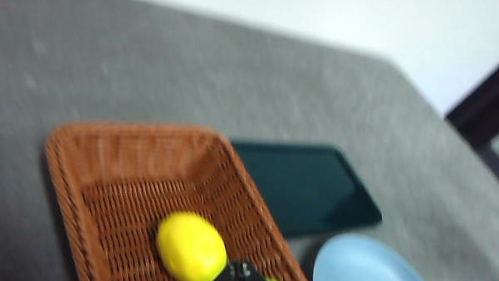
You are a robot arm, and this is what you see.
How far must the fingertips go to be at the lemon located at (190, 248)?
Roughly 20.2 cm.
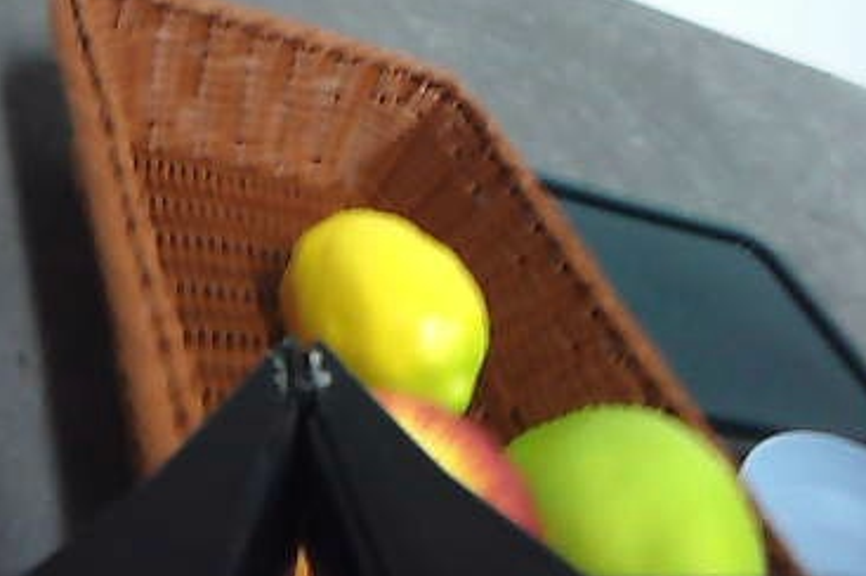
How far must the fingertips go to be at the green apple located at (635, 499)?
Roughly 17.0 cm.
